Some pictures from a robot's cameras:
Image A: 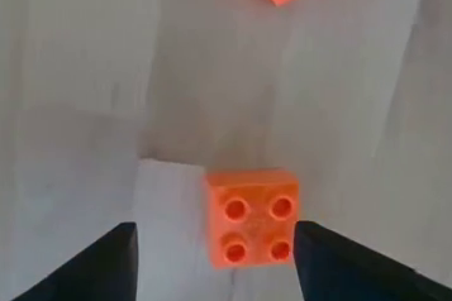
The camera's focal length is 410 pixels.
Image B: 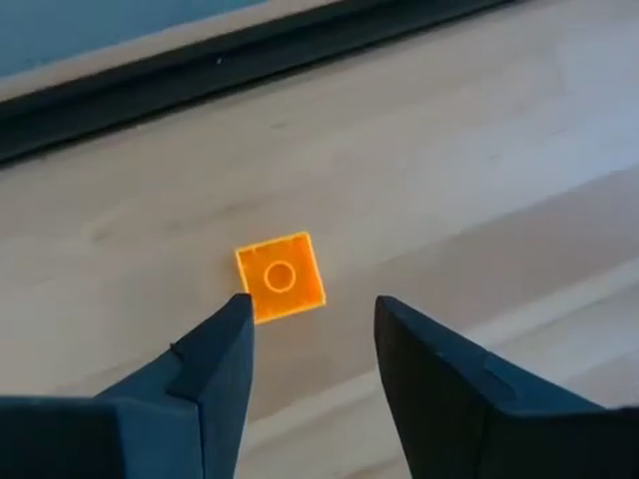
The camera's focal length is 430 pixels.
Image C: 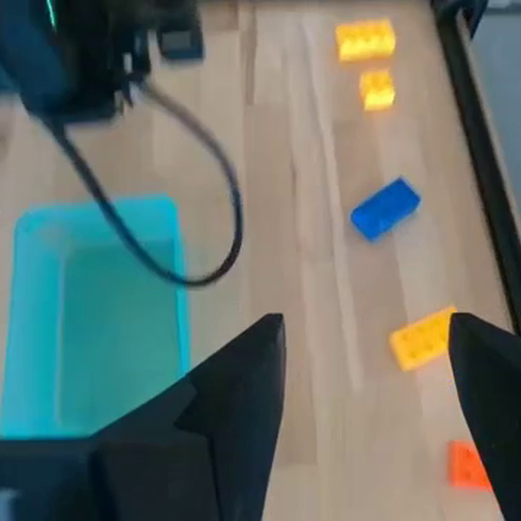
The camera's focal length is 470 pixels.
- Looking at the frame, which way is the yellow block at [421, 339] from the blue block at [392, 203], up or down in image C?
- down
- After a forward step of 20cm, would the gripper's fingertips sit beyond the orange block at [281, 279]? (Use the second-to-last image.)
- yes
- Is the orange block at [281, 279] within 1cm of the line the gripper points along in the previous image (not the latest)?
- no
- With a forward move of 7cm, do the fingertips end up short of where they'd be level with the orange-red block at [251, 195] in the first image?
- no
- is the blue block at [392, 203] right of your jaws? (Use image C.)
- yes
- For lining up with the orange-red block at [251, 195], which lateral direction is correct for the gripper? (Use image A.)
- right
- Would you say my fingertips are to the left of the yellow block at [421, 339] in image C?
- yes
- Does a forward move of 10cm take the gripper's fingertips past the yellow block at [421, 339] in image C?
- no
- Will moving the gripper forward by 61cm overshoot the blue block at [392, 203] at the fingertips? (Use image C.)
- yes
